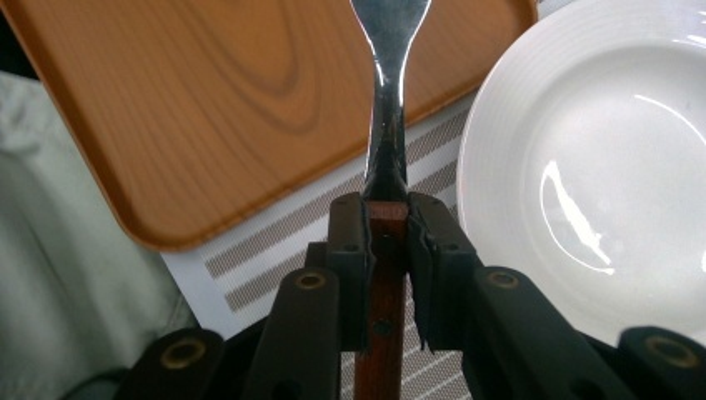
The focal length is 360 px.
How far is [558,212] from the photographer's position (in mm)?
209

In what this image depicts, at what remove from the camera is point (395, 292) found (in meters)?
0.096

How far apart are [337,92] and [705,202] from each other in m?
0.219

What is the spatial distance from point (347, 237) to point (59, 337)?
0.228 metres

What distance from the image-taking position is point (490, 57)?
216 millimetres

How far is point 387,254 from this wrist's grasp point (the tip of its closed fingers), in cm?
1.9

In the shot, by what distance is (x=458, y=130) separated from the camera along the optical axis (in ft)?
0.712

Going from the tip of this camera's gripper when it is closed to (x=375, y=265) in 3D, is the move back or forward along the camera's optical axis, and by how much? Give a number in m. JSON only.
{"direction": "back", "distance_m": 0.018}

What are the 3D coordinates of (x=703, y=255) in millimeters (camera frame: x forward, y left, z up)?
(201, -195, -31)

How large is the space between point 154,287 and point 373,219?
180 millimetres

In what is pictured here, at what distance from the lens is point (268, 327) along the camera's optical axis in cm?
5.8

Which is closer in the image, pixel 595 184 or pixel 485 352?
pixel 485 352

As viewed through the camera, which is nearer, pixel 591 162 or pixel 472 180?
pixel 472 180

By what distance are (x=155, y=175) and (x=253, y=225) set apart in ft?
0.213

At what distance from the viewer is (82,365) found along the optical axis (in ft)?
0.700

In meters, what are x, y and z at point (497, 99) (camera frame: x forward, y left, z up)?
(0.184, -0.074, 0.051)

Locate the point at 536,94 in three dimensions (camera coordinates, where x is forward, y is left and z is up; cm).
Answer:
(18.9, -9.7, 5.5)

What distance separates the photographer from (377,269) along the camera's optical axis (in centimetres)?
9.5

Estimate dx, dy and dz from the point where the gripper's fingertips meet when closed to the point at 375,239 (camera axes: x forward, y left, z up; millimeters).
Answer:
(-18, 3, -4)

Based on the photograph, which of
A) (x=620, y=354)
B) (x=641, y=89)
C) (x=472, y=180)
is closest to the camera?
(x=620, y=354)

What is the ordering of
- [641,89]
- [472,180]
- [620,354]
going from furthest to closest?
[641,89], [472,180], [620,354]

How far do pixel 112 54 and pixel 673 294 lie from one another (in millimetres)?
353

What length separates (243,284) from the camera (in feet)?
0.695

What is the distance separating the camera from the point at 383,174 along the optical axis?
0.319 ft

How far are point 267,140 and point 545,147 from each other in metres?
0.161

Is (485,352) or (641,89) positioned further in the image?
(641,89)

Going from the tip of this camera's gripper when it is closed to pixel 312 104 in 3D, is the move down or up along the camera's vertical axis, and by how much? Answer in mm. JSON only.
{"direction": "up", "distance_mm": 63}
